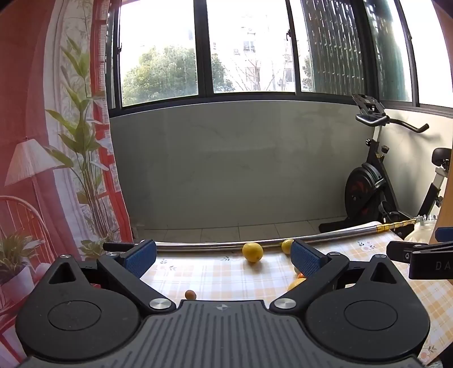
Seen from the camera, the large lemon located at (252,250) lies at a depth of 561 mm.
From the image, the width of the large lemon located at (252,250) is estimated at 59 mm.
